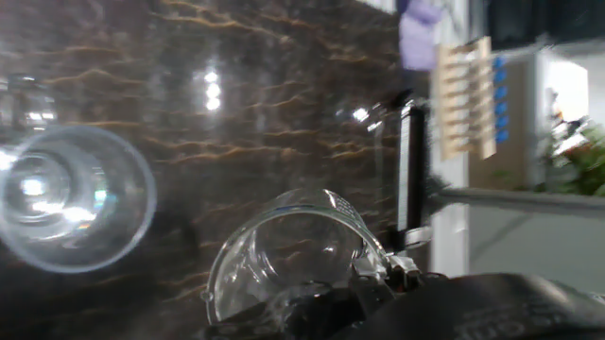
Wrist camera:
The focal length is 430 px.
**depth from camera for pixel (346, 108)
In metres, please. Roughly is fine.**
It's roughly 0.66 metres from the lens.

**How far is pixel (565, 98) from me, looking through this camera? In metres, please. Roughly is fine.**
2.31 metres, roughly.

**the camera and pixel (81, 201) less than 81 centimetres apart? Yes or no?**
Yes.

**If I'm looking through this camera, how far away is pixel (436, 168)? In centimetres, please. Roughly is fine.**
88 centimetres or so.

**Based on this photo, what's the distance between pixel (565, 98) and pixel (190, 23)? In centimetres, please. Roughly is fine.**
About 239 centimetres.

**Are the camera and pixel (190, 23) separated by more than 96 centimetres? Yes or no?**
No.

